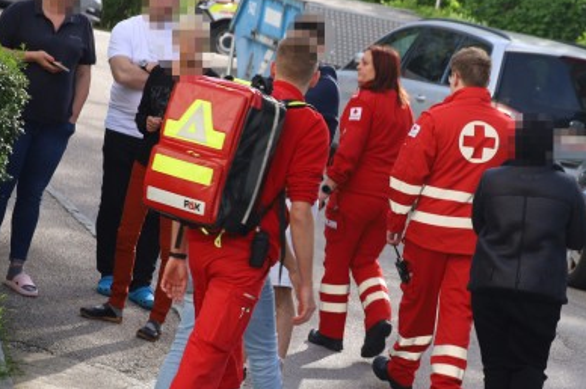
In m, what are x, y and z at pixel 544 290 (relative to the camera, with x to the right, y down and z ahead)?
(1.15, 0.44, 7.47)

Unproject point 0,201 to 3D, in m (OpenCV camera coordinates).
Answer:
(-1.68, 0.04, 9.50)

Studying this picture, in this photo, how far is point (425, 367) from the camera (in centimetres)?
984

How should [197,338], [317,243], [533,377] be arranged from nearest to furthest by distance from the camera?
[197,338] → [533,377] → [317,243]

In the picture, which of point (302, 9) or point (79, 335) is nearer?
point (79, 335)

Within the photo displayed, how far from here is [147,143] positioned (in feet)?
29.4

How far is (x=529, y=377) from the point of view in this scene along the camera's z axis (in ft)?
24.8

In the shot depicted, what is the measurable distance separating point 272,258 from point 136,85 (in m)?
3.26

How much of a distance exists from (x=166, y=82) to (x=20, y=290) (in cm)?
169

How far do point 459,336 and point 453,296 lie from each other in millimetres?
216

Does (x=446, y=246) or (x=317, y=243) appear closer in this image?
(x=446, y=246)

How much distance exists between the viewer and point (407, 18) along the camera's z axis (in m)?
21.9

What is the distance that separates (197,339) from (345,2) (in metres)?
17.3

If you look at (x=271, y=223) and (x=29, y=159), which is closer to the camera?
(x=271, y=223)

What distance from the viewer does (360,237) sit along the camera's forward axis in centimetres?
943

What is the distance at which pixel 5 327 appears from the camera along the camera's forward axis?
342 inches

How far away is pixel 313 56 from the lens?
730 cm

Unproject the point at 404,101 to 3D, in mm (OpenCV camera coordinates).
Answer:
(634, -531, 9363)

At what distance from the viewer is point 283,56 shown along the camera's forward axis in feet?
23.7

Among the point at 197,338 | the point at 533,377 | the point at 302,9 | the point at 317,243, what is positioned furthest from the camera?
the point at 302,9

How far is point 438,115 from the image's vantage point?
8.38m

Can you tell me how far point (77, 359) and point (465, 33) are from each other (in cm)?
819

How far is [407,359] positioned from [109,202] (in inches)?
82.9
